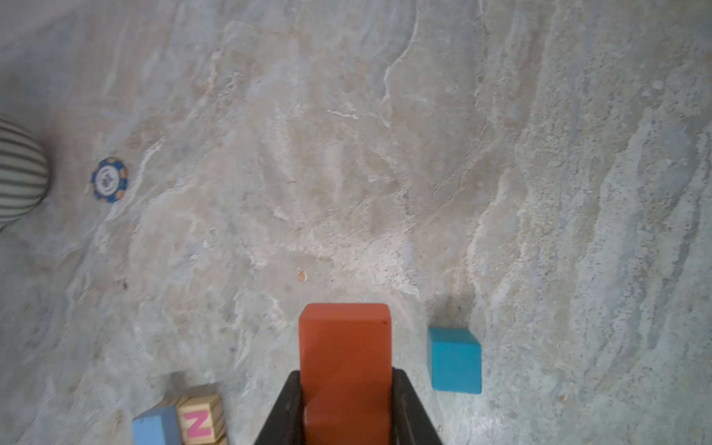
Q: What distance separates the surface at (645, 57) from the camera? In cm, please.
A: The surface at (645, 57) sits about 18.9cm away.
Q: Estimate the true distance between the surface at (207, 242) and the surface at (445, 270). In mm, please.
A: The distance is about 204mm.
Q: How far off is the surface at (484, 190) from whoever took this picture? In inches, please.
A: About 7.8in.
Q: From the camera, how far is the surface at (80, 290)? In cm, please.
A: The depth is 25.0cm.
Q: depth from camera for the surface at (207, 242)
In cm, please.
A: 23.1cm, roughly.
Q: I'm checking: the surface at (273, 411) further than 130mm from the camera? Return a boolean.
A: false
